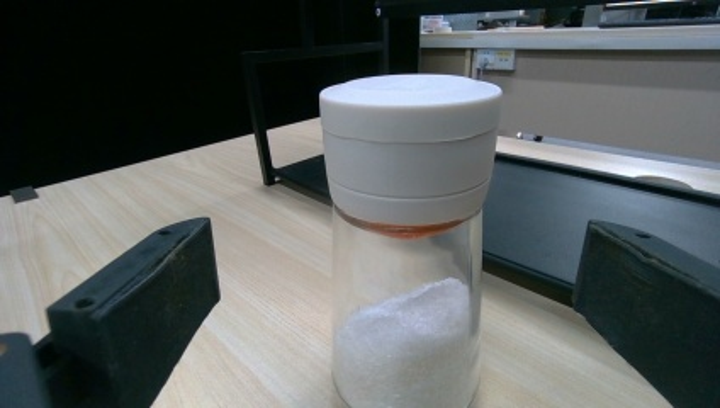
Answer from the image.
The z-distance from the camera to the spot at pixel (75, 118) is 106.7 centimeters.
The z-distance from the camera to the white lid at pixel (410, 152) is 10.2 centimeters.
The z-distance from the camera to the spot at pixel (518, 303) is 23.1 centimeters.
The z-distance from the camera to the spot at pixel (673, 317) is 6.9 centimeters.
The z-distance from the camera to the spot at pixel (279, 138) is 59.6 centimeters.
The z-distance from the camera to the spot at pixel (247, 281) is 26.5 centimeters.
